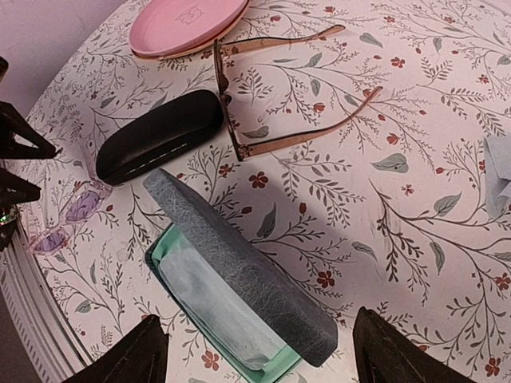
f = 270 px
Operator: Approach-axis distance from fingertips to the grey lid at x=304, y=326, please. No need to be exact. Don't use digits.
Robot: two centimetres
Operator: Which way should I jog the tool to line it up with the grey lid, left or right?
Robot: right
